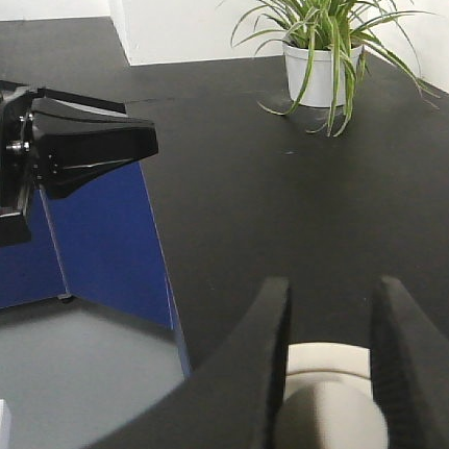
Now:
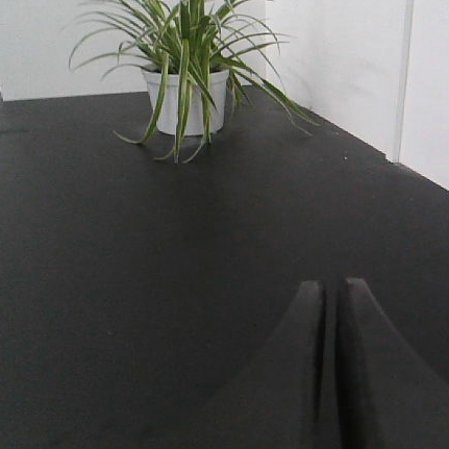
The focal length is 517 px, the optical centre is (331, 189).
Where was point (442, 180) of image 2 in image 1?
out of view
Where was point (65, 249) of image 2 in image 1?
[282, 222]
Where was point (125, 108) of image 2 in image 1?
[251, 77]
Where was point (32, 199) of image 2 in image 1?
[226, 172]
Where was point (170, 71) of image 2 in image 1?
[316, 47]
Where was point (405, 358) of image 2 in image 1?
on the gripper
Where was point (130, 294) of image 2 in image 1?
[362, 266]
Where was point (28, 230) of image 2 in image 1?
[241, 203]
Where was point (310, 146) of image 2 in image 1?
[444, 120]
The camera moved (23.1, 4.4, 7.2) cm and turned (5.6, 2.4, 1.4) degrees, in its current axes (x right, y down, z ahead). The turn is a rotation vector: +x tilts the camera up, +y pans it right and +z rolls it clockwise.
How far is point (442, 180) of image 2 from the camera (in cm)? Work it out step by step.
In image 1: out of view, so can't triangulate
Estimated depth ≈ 88.1 cm
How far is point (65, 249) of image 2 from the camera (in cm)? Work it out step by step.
In image 1: (282, 222)
Lens distortion: small
Corrected for the turn = (282, 222) rotated by (-5.6, -2.4, -1.4) degrees = (261, 275)
Shift in x = 261 - 65 = 196 px
Pixels from centre = 261 - 331 = -70 px
Depth = (focal length · move right - pixels from centre · move ahead) / shift = (517 · 23.1 - (-70) · 7.2) / 196 = (11942.7 - (-504)) / 196 = 12446.7 / 196 = 63.5 cm
